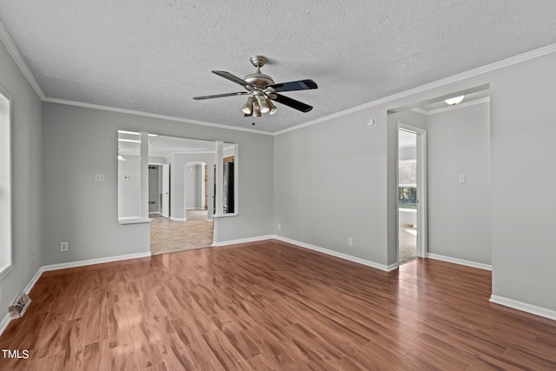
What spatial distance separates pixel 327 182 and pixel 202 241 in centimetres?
296

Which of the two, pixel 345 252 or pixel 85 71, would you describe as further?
pixel 345 252

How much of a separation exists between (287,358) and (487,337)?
1625mm

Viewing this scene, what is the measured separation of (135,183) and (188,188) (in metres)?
3.08

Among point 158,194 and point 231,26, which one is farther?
point 158,194

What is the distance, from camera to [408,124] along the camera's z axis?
4.27 metres

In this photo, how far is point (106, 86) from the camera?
3.37 metres

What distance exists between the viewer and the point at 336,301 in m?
2.81

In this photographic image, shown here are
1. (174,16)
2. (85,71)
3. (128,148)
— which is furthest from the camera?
(128,148)

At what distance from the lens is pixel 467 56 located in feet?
8.44

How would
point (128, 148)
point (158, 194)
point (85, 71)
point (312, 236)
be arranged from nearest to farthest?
1. point (85, 71)
2. point (312, 236)
3. point (128, 148)
4. point (158, 194)

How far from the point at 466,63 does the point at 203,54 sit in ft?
8.68

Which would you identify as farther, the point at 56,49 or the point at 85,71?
the point at 85,71

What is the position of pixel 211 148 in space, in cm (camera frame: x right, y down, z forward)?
(-224, -126, 896)

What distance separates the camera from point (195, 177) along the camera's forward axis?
1266 cm

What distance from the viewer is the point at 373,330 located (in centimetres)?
223

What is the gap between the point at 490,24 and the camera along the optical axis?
2.08 meters

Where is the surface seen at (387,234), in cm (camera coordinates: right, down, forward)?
(159, 71, 385)

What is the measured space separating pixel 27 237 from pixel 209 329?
98.6 inches

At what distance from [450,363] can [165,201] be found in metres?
10.3

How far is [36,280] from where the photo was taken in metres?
3.40

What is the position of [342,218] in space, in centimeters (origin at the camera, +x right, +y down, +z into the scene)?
(111, 57, 456)

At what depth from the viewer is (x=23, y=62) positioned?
2682 mm
